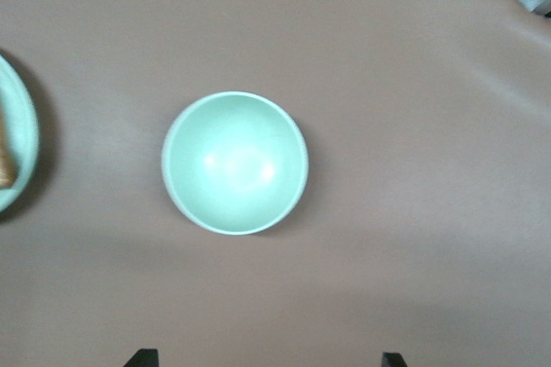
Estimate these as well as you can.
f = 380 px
**Question:** need width of the green bowl seen at column 234, row 157
Report lengths in metres. No need to be exact. Format: JSON
**Answer:** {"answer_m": 0.14}

